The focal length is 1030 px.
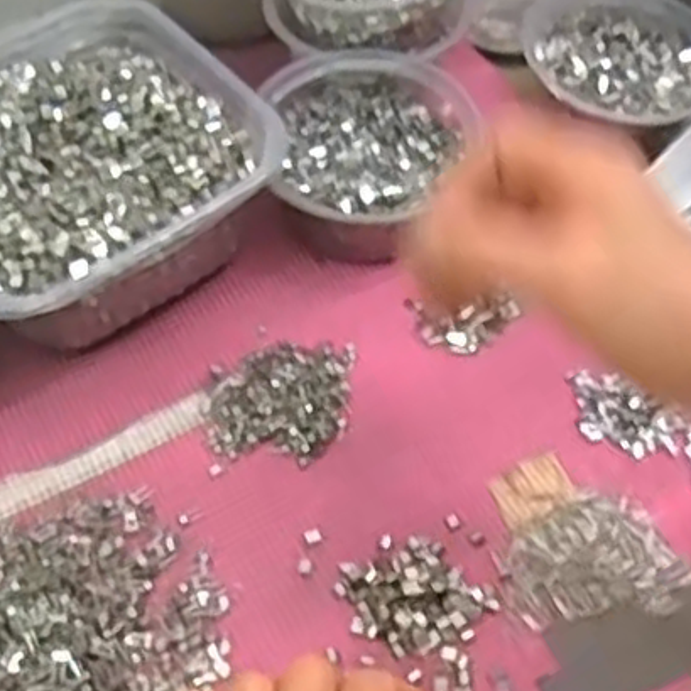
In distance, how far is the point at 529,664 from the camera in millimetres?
416

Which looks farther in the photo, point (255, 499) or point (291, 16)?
point (291, 16)

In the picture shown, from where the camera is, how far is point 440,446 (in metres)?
0.478

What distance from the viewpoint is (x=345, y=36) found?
1.804ft

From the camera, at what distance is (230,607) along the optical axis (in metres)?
0.432

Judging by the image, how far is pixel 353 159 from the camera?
53.9 cm

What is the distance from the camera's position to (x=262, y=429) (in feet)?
1.551

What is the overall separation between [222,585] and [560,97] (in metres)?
0.305

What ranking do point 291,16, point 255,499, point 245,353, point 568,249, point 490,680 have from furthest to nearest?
point 291,16
point 245,353
point 255,499
point 490,680
point 568,249

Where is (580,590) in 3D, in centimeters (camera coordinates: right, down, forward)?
(9.8, 10.2, 43.2)

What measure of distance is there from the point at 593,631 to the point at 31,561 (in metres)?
0.236

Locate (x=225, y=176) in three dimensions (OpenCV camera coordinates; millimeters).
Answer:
(-56, -80, 487)

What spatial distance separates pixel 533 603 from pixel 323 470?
10.9 centimetres

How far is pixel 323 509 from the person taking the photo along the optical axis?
1.503 feet

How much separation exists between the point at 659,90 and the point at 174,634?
0.375m

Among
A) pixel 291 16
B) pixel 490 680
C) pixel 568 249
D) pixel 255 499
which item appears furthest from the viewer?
pixel 291 16

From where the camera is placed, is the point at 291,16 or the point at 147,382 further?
the point at 291,16

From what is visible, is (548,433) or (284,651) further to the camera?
(548,433)

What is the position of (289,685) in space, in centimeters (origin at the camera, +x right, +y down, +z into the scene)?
(-2.0, 12.0, 36.9)

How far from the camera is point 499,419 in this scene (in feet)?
1.595

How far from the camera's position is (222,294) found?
52.6cm

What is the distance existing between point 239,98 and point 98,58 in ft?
0.300

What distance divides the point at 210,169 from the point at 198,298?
72 mm
